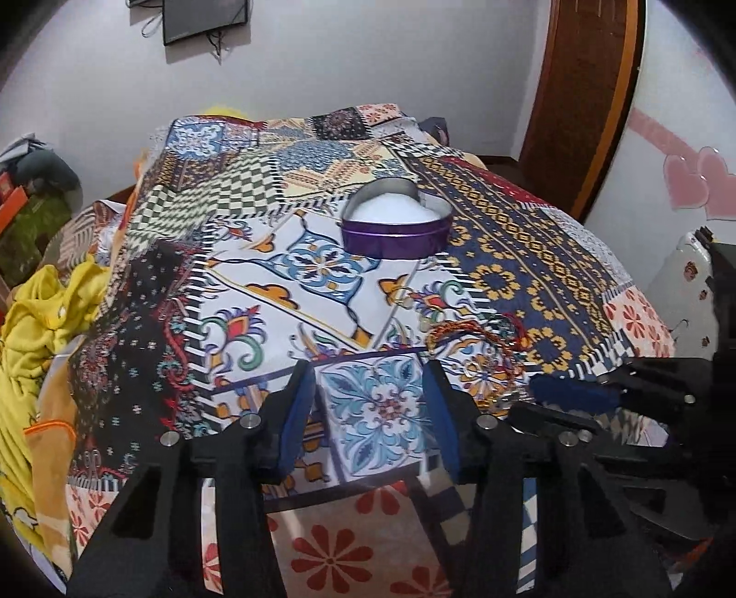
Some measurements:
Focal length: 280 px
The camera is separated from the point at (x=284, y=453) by 2.7 inches.
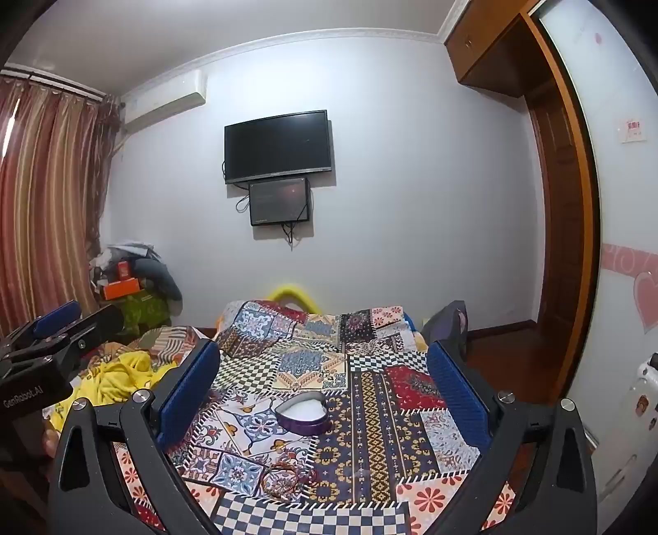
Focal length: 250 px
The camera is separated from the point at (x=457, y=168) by 58.9 inches.
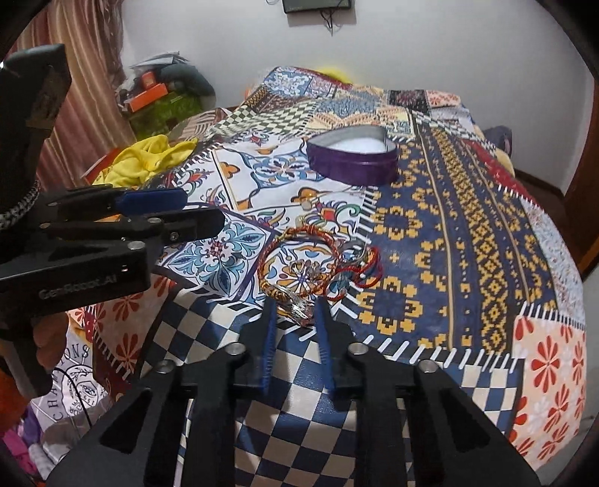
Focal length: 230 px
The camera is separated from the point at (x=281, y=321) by 5.1 inches.
